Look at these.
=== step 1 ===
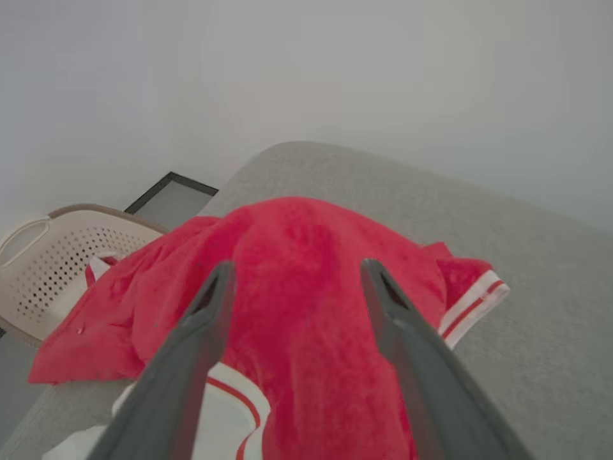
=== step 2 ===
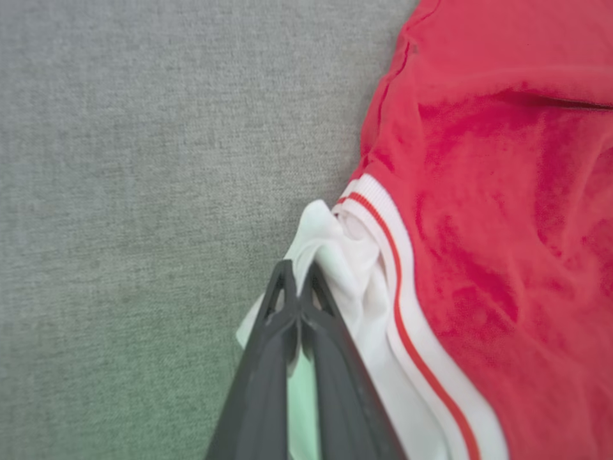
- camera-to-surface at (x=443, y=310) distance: 5 in.
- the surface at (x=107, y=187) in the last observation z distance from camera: 4 in.
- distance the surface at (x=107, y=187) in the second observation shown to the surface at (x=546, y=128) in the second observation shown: 7 in.
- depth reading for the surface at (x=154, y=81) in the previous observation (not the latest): 24 in.
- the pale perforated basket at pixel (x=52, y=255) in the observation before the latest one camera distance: 21 in.
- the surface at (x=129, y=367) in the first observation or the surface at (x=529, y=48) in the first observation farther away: The surface at (x=529, y=48) in the first observation.
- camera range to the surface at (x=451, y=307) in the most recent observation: 5 in.
